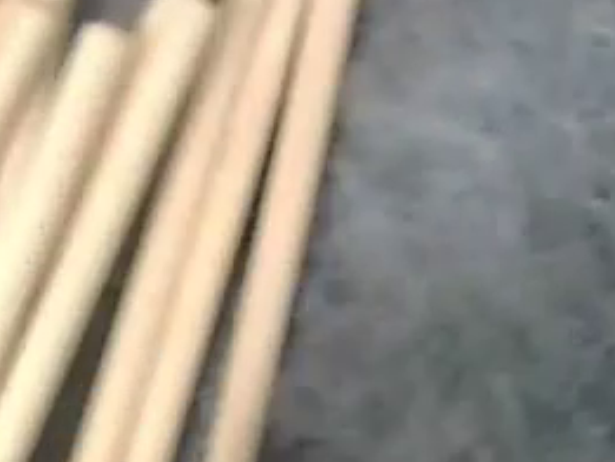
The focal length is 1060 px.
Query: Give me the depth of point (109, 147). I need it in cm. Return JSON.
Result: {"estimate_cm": 13.8}
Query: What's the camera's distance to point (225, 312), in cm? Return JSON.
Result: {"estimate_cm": 14.1}
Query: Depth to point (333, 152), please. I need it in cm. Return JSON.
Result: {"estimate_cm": 14.3}
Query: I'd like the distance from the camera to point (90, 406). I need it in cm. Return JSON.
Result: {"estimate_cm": 13.8}
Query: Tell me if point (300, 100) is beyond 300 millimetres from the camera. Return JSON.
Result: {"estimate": false}
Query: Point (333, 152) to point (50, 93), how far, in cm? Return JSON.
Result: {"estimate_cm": 3.8}
